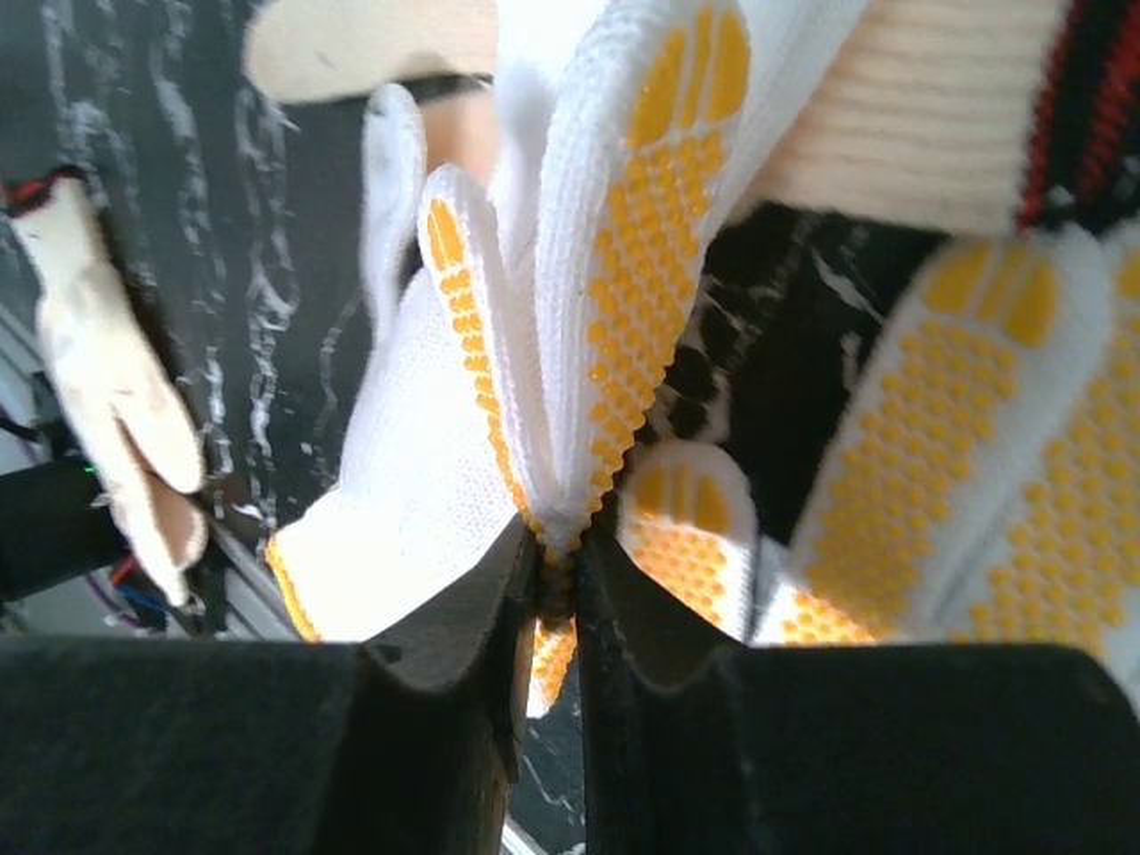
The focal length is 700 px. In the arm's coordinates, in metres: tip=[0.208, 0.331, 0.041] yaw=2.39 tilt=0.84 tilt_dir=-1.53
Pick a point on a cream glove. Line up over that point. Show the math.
Cream glove: at (129, 417)
Spot straight below the gripper: (614, 498)
Gap right in the picture: about -0.257 m
Gap up in the picture: about -0.025 m (measured parallel to the ground, though from here the point appears above the landing spot)
Picture right, in the arm's axes = (cos(yaw), sin(yaw)) = (cos(2.39), sin(2.39)) = (-0.731, 0.683)
Picture up, in the arm's axes = (-sin(yaw), cos(yaw)) = (-0.683, -0.731)
Move = gap right * picture right + gap up * picture up = -0.257 * (-0.731, 0.683) + (-0.025) * (-0.683, -0.731) = (0.205, -0.157) m
Target = tip + move = (0.208, 0.331) + (0.205, -0.157) = (0.413, 0.174) m
Length of the move = sqrt(0.205^2 + (-0.157)^2) = 0.258 m
Lined up to begin with (within 0.02 m)? 0.258 >= 0.02, so no
